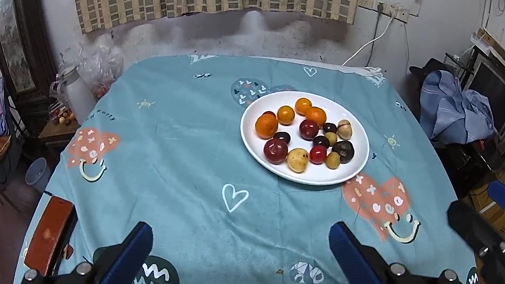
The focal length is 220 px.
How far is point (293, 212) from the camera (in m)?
0.329
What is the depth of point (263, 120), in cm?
39.7
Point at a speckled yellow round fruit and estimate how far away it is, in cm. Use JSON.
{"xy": [298, 158], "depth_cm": 35.1}
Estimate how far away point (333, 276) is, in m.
0.258
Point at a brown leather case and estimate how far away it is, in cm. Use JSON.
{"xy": [55, 213], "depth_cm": 28.0}
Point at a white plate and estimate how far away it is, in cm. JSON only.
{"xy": [318, 174], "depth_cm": 36.6}
